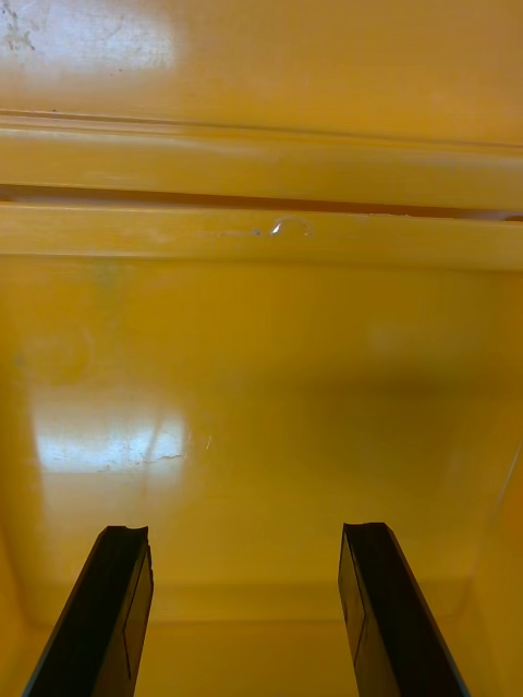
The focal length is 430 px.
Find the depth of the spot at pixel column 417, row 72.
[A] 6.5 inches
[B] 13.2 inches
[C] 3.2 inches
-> [A] 6.5 inches
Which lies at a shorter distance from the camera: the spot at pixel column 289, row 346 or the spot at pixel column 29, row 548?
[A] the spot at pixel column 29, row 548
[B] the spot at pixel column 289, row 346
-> [B] the spot at pixel column 289, row 346
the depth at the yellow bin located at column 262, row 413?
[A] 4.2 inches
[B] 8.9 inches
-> [B] 8.9 inches
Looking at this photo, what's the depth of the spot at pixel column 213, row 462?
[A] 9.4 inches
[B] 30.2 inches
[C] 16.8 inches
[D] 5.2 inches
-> [A] 9.4 inches
